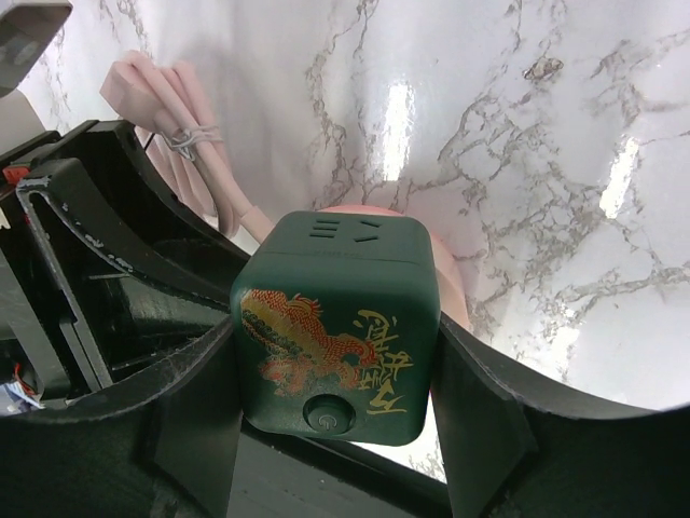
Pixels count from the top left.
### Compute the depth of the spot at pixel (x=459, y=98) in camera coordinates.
~17.8 cm

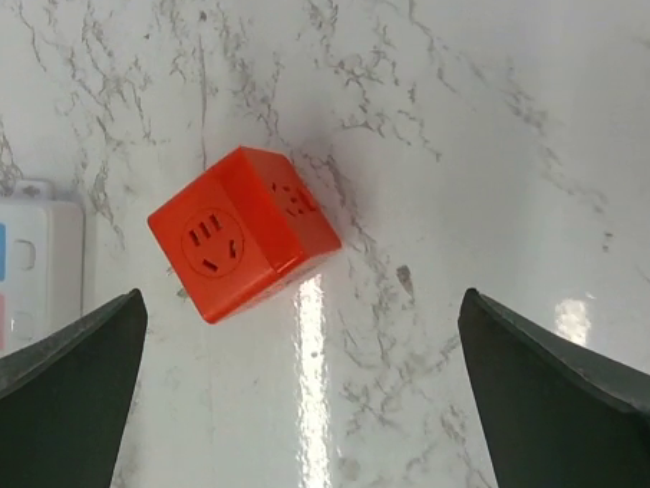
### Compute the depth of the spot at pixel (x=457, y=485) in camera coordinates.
~28.4 cm

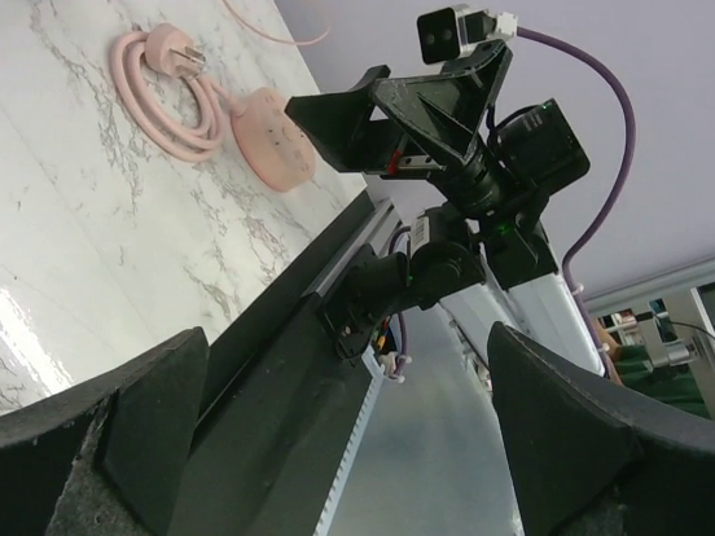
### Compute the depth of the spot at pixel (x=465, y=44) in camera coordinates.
~41.8 cm

